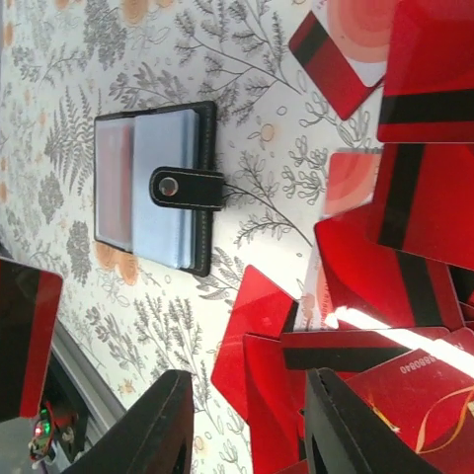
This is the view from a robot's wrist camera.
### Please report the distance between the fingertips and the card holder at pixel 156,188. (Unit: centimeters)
Around 15.2 centimeters.

